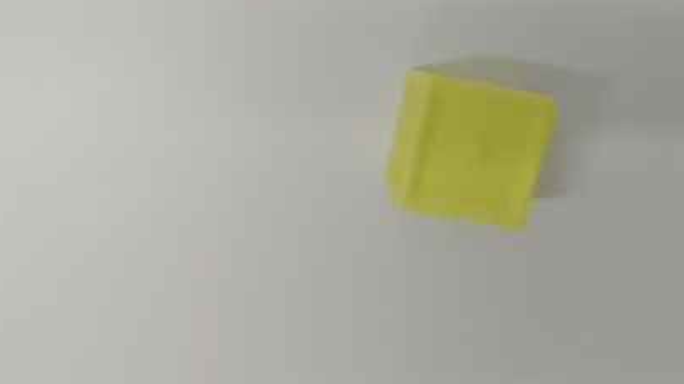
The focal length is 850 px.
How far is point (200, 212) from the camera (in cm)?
40.5
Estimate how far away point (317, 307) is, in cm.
42.1
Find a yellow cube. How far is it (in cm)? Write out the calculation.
Position in the image: (471, 138)
Endpoints: (396, 135), (540, 165)
Size in the image = sqrt((540 - 396)^2 + (165 - 135)^2) = 147 px
Actual size ≈ 6.2 cm
Depth = focal length * actual size / size in the image = 850 * 6.2 / 147 = 35.9 cm
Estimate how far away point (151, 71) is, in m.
0.39
